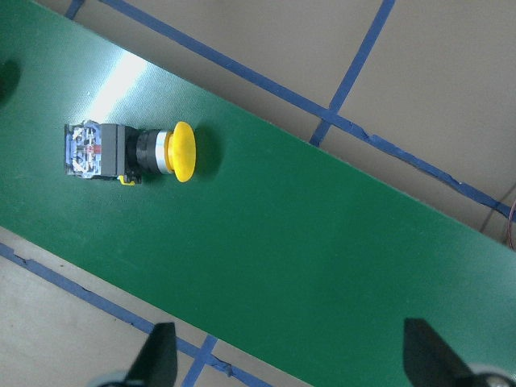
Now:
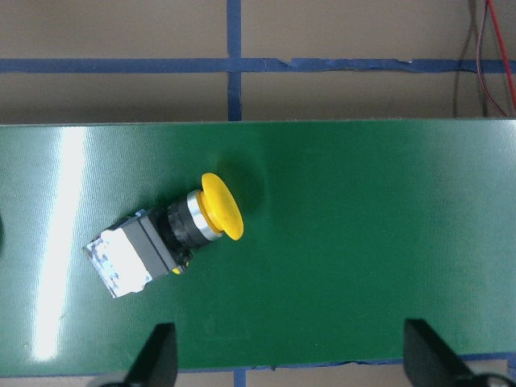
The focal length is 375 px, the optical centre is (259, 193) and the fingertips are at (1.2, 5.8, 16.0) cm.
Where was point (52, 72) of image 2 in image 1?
[196, 52]
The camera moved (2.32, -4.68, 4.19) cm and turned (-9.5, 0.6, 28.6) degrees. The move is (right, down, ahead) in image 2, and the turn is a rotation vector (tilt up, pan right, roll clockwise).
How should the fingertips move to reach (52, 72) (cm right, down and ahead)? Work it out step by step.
Same point in image 1: (196, 52)
Lens distortion: small
Without the rotation = (196, 52) rotated by (9.5, -0.6, -28.6) degrees = (107, 32)
Disparity in x = 107 - 52 = 55 px
Pixels from centre = 107 - 259 = -152 px
Depth = (focal length × move right - pixels from centre × move ahead) / disparity = (375 × 2.32 - (-152) × 4.19) / 55 = (870 - (-636.88)) / 55 = 1506.88 / 55 = 27.4 cm
Right of the camera = (x - centre x) × depth / focal length = (52 - 259) × 27.4 / 375 = -15.1 cm
Down from the camera = (y - centre y) × depth / focal length = (72 - 193) × 27.4 / 375 = -8.8 cm
Offset = (right, down, depth) - fingertips = (-15.1, -8.8, 27.4) - (1.2, 5.8, 16.0) = (-16.3, -14.6, 11.4) cm
If I closed now, would that point be between the fingertips? no
